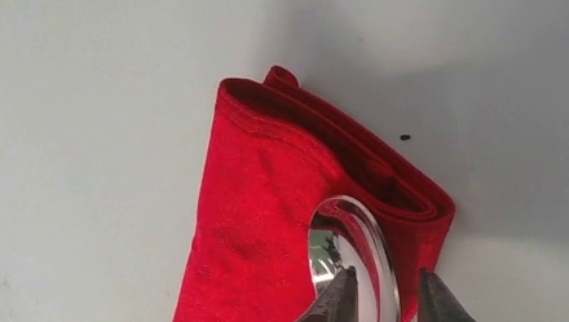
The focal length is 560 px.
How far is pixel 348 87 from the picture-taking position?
17.6cm

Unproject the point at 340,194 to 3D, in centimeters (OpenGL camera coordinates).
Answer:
(1.6, -0.9, -15.3)

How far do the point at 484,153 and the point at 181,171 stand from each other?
0.141 m

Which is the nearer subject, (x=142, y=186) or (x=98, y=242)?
(x=142, y=186)

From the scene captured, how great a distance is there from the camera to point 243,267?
0.618 feet

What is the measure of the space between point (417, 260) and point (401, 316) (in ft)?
0.067

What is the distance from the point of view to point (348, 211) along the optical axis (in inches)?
5.94

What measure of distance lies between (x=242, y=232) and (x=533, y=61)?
0.101m

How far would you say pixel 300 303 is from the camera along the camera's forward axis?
179 mm

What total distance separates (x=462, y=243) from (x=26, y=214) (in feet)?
1.004

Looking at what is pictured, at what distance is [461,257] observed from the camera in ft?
0.506

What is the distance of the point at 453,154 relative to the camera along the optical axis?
15.2cm

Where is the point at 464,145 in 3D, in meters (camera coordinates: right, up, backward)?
(0.050, 0.004, -0.149)

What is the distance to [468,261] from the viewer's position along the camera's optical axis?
6.00 inches

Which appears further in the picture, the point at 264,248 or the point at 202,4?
the point at 202,4

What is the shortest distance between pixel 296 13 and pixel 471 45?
6.4 cm

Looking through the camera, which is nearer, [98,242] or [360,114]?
[360,114]

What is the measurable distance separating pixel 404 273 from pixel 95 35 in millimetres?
196

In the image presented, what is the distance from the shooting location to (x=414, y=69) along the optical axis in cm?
15.8

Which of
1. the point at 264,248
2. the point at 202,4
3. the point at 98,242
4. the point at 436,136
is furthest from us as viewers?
the point at 98,242

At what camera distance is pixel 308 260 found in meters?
0.171

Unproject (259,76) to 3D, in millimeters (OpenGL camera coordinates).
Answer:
(-8, 29, -205)

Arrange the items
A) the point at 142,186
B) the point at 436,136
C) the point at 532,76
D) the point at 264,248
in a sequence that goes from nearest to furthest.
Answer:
the point at 532,76
the point at 436,136
the point at 264,248
the point at 142,186
